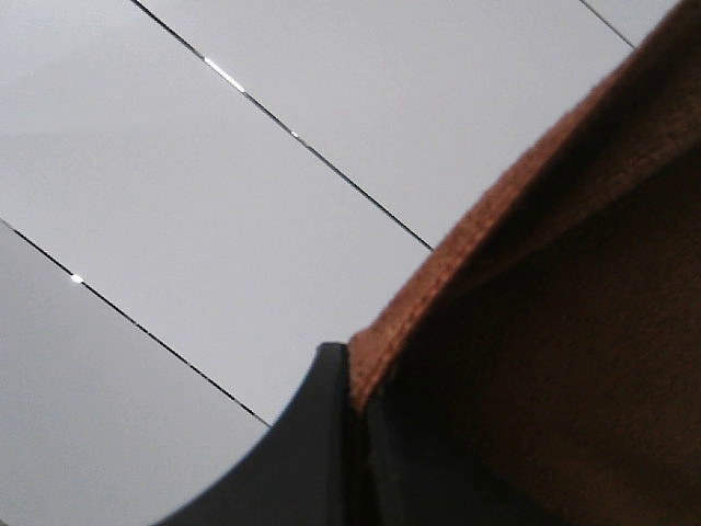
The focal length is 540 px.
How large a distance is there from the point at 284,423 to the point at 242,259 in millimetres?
680

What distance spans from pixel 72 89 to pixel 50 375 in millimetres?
386

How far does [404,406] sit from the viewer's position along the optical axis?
9.0cm

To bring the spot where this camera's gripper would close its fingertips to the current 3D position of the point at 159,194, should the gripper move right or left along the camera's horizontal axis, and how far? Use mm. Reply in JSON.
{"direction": "left", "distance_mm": 253}

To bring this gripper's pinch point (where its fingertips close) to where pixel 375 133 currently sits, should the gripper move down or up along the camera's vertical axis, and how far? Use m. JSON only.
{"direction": "up", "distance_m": 0.174}

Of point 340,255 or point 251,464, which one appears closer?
point 251,464

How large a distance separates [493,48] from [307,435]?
0.715 meters

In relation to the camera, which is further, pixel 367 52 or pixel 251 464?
pixel 367 52

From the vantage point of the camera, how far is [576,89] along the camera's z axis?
2.379 ft

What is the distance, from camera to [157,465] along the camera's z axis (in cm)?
77.5

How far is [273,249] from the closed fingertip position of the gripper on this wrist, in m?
0.638

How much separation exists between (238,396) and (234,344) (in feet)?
0.250

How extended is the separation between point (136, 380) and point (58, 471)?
0.178 metres

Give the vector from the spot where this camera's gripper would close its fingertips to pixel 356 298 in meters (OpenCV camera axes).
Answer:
(0.012, 0.053, 0.649)

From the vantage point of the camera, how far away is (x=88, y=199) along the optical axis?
0.726m

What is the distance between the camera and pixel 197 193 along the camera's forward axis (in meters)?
0.729

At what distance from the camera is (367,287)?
0.768 metres

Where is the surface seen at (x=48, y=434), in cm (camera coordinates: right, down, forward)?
(-42.0, 27.4, 76.5)

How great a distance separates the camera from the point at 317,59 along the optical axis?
0.700 m

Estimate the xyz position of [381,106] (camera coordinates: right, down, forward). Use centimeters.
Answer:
(4.4, -17.6, 71.9)

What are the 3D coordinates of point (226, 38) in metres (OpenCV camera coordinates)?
(-0.155, -0.254, 0.690)

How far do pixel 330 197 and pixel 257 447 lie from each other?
669mm

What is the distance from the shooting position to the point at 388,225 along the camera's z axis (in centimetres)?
74.9

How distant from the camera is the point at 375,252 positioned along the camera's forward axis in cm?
75.7

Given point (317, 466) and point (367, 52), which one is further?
point (367, 52)
